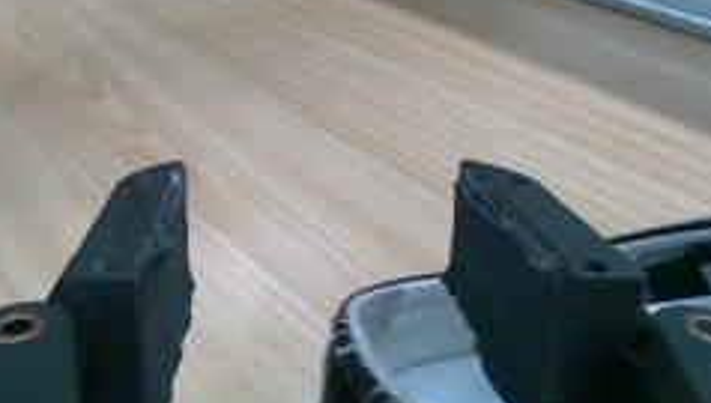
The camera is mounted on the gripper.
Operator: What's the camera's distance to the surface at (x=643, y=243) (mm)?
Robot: It's about 142 millimetres away.
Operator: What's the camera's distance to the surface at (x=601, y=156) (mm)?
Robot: It's about 255 millimetres away.
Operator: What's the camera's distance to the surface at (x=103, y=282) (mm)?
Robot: It's about 68 millimetres away.
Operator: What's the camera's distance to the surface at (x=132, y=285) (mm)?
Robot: It's about 69 millimetres away.
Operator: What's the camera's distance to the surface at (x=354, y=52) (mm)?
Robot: It's about 311 millimetres away.
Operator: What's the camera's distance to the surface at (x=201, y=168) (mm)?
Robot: It's about 258 millimetres away.
